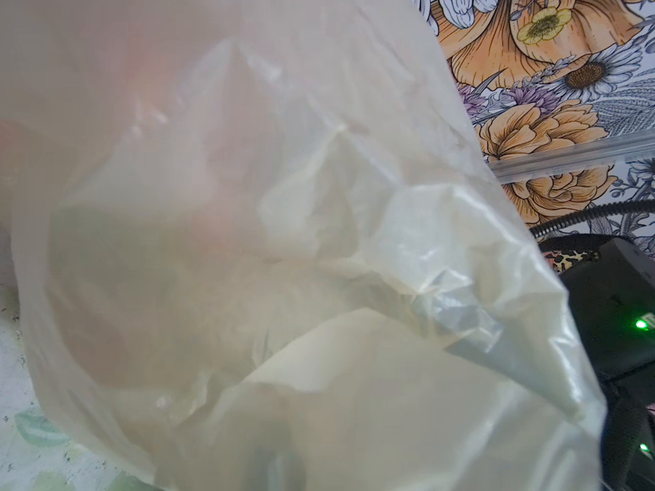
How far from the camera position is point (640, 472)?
211 mm

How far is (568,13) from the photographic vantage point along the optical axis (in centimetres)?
58.1

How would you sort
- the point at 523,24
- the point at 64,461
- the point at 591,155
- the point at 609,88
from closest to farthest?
the point at 64,461 → the point at 523,24 → the point at 609,88 → the point at 591,155

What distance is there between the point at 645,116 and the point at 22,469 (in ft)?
3.361

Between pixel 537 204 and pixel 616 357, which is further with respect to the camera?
pixel 537 204

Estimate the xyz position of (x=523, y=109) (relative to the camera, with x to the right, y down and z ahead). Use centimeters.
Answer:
(38.4, -25.3, 75.7)

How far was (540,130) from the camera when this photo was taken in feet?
2.642

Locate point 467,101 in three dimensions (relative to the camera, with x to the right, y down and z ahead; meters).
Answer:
(0.272, -0.270, 0.741)

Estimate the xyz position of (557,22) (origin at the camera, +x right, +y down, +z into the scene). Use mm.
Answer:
(349, -323, 594)

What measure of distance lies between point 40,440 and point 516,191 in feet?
3.199

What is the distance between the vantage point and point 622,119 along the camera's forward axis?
2.512 ft

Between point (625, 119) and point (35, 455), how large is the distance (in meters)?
1.004

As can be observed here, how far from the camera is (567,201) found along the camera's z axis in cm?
84.1

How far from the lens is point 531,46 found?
0.630m

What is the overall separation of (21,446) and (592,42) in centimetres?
84.6

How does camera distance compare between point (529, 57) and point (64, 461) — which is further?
point (529, 57)

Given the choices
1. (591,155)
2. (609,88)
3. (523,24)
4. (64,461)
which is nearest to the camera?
(64,461)

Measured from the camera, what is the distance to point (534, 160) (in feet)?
2.889

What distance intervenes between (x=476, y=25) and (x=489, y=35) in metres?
0.029

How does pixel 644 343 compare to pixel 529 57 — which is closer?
pixel 644 343

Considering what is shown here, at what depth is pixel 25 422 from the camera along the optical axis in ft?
0.534

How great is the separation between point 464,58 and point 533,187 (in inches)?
14.94

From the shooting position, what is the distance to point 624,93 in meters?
0.709
